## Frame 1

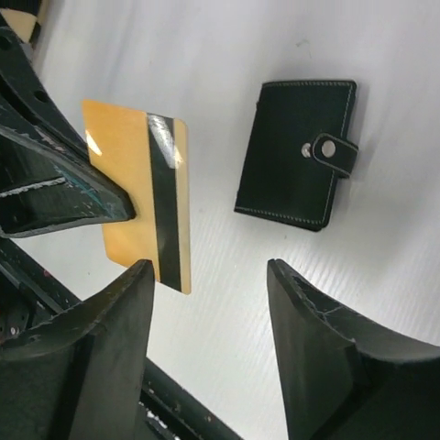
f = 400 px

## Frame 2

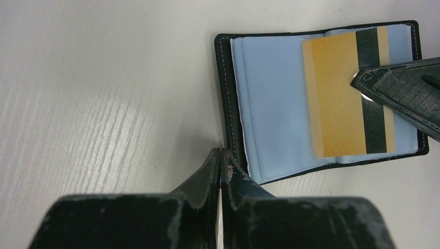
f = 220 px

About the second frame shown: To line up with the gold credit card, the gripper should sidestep right.
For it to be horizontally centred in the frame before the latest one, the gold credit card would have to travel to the right.
